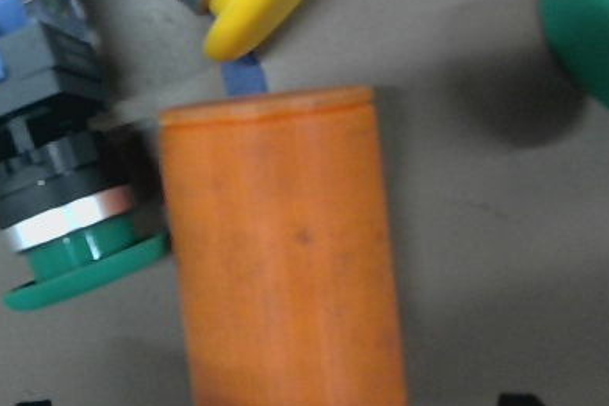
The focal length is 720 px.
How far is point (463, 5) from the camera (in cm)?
16.9
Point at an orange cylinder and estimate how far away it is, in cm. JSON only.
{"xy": [273, 176], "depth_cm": 13.3}
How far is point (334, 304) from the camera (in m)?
0.136
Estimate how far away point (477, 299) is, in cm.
17.6
